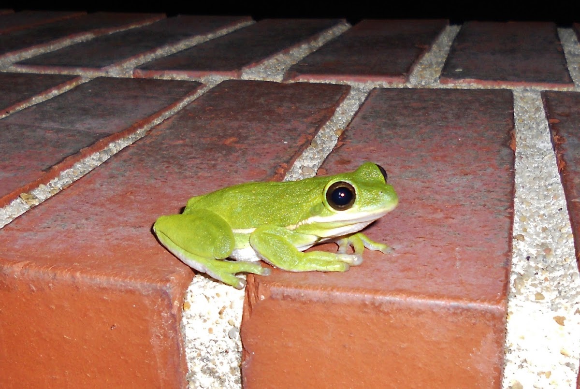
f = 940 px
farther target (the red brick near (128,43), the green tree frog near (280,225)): The red brick.
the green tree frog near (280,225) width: 2.2 cm.
